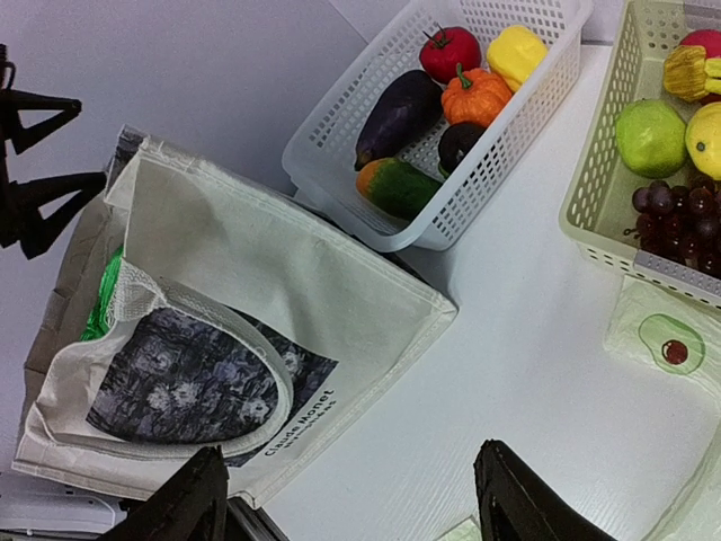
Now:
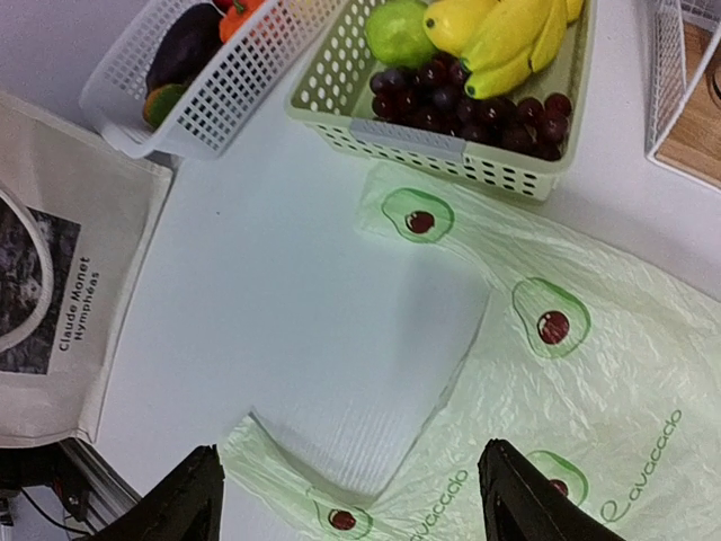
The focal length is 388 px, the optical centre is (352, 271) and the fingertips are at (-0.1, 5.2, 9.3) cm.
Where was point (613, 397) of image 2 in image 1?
out of view
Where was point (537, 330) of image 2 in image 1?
out of view
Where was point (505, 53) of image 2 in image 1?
out of view
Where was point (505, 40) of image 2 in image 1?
out of view
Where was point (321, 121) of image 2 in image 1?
[598, 245]
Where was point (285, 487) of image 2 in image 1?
out of view
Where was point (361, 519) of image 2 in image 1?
out of view
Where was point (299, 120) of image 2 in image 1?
[573, 239]
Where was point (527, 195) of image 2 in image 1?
out of view
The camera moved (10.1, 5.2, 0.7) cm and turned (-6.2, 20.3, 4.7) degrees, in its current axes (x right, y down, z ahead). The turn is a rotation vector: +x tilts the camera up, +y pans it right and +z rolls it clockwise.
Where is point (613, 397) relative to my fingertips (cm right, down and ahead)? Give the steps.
In image 1: out of view, so can't triangulate
Depth ≈ 21.3 cm
Right of the camera ≈ 17.8 cm
Down from the camera ≈ 8.6 cm
From the fingertips = (right, down, depth) - fingertips = (17.8, 8.6, 21.3) - (-0.1, 5.2, 9.3) = (17.9, 3.4, 12.0) cm
Is that point where the fingertips would close? no
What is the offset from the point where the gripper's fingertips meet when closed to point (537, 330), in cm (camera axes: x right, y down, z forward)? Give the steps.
In image 1: out of view, so can't triangulate
Depth ≈ 23.5 cm
Right of the camera ≈ 12.3 cm
Down from the camera ≈ 4.0 cm
From the fingertips = (right, down, depth) - fingertips = (12.3, 4.0, 23.5) - (-0.1, 5.2, 9.3) = (12.4, -1.2, 14.2) cm
Is that point where the fingertips would close? no
